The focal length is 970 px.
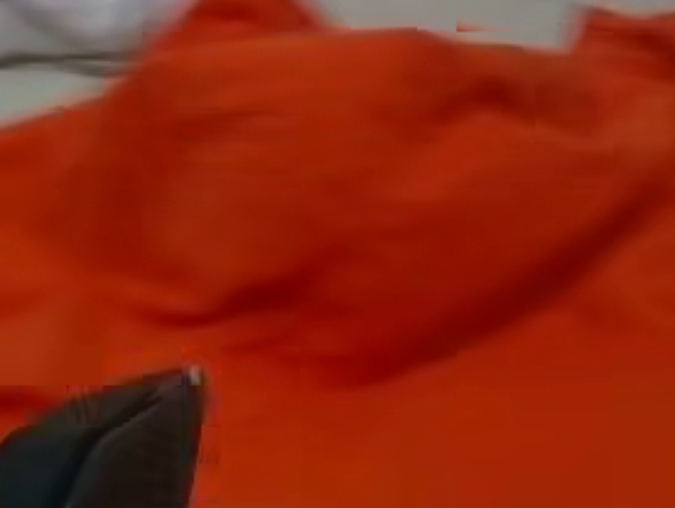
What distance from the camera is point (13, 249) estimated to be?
33.5cm

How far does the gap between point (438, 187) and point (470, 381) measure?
0.183 feet

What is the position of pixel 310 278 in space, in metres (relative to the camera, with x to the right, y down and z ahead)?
(-0.007, 0.007, 0.280)

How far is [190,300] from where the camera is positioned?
0.951ft

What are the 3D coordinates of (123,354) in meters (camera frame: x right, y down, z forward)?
(-0.061, 0.030, 0.289)

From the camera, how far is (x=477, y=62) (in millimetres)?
301

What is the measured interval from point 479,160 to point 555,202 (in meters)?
0.027

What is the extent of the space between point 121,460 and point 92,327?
0.734ft

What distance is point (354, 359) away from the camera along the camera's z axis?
10.98 inches

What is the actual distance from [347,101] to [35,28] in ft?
1.020

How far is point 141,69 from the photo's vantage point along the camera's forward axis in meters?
0.299

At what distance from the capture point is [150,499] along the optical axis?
0.293 feet

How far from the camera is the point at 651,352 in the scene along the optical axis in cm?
27.3

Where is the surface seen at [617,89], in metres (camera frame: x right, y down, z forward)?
(0.106, -0.062, 0.363)

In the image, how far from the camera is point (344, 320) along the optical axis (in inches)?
11.00

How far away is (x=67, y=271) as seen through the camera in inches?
12.72

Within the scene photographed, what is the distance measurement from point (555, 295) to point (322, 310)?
0.073 metres
